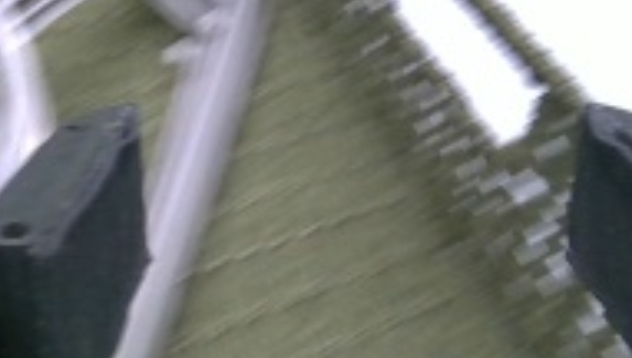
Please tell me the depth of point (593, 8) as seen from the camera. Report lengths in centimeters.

The distance between the camera and point (593, 8) comes out to 37.9 centimeters.

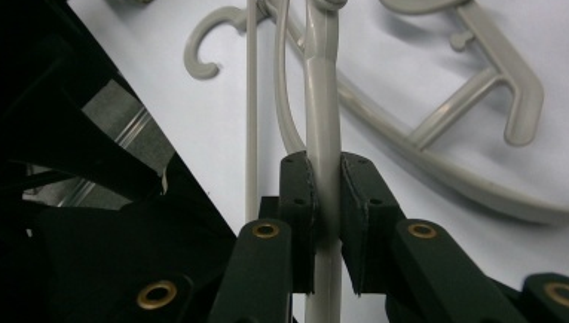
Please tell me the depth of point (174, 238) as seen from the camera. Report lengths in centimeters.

The distance between the camera and point (174, 238) comes out to 27.7 centimeters.

